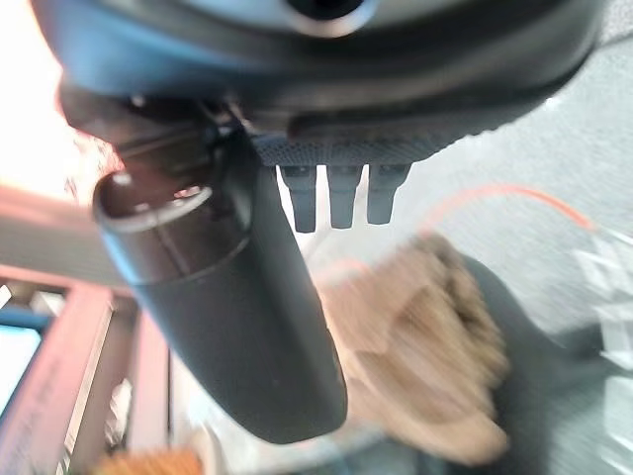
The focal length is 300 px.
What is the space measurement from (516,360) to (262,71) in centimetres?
17.9

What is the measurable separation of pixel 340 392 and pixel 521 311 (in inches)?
4.84

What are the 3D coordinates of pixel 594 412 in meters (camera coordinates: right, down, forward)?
(0.122, 0.072, 0.127)

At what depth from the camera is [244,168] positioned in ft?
0.20

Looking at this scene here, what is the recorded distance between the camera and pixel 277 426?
0.287 ft

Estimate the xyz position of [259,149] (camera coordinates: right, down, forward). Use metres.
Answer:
(-0.013, -0.022, 0.065)

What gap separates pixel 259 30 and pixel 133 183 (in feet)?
0.12

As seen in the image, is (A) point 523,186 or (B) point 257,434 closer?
(B) point 257,434

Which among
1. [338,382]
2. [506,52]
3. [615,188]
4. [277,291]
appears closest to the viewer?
[506,52]

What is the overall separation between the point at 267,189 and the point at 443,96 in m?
0.04

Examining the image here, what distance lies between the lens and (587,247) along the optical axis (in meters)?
0.14

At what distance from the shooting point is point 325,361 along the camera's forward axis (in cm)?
8.8

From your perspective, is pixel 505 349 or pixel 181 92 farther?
pixel 505 349

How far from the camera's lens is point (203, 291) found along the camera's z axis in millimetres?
60

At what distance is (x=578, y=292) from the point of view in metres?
0.14

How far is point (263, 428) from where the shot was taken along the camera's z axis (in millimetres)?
86

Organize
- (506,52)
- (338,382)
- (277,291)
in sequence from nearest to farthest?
(506,52), (277,291), (338,382)

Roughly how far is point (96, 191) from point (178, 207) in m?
0.02

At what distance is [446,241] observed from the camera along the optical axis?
0.17m

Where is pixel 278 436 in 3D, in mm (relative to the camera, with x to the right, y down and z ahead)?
(-12, 58, 90)

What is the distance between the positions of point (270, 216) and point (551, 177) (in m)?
0.17

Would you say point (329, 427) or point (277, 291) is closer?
point (277, 291)

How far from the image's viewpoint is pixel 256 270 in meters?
0.06
